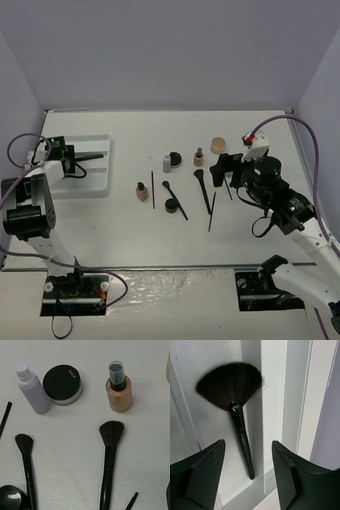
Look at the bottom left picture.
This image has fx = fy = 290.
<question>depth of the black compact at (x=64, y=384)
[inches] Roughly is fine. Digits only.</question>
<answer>18</answer>
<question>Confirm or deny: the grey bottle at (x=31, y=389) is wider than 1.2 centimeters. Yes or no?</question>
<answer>Yes</answer>
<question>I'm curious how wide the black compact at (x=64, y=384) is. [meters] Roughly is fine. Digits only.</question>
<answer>0.06</answer>
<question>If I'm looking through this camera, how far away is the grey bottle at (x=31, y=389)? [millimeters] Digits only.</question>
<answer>407</answer>
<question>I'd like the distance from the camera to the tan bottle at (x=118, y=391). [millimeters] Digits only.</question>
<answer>398</answer>
